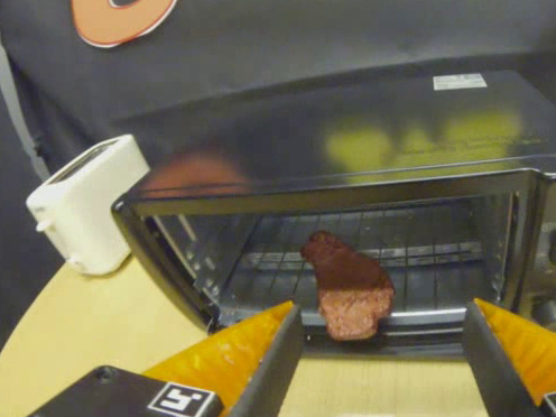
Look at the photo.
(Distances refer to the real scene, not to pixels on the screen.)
How far is the point at (362, 194) from the point at (387, 92)? Tell me briefly. Straight line: 7.8 inches.
Report the depth value at the point at (285, 11). Tell me briefly. Looks like 19.8 inches.
How far away from the viewer does the point at (455, 83) sit? Tell me briefly. Roughly 11.9 inches from the viewpoint.
